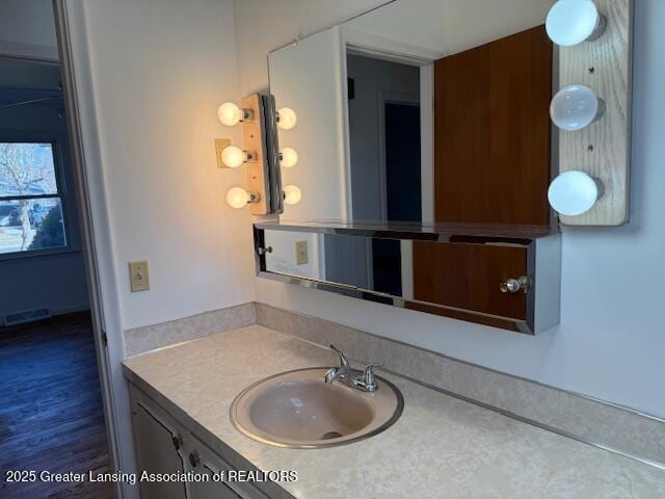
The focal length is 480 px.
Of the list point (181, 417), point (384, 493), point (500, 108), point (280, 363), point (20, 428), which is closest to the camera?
point (384, 493)

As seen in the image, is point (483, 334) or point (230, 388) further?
point (230, 388)

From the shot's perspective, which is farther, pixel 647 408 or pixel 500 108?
pixel 500 108

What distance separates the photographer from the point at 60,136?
5.50m

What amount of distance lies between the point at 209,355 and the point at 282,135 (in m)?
0.84

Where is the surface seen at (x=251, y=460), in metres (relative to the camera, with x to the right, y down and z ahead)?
(-0.18, 0.47, 1.07)

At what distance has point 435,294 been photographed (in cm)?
126

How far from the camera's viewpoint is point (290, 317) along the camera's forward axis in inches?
74.1

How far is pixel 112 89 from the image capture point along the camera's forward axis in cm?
165

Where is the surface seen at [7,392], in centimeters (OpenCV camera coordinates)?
(-238, 105, 354)

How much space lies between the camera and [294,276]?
1.74 meters

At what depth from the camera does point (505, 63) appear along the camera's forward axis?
110cm

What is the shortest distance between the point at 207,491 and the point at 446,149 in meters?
1.11

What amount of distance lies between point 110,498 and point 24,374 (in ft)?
7.07

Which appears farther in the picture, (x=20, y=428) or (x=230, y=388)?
(x=20, y=428)

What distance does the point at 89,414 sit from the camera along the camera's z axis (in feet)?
10.3

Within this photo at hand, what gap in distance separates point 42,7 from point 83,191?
1136 millimetres

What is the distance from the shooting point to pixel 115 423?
1.77m

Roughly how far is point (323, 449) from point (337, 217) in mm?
775

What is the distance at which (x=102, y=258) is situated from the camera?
1.67 meters

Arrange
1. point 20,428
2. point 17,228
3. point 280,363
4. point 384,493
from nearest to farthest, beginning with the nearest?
point 384,493 → point 280,363 → point 20,428 → point 17,228

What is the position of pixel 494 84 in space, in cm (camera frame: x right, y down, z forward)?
(38, -38, 112)

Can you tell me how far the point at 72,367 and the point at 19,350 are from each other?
94 centimetres
